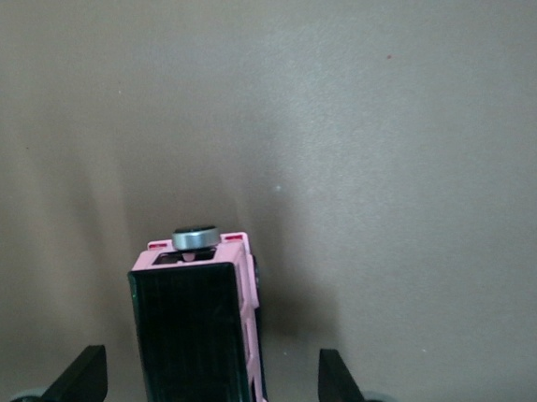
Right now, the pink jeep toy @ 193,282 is 5.0cm from the gripper tips.
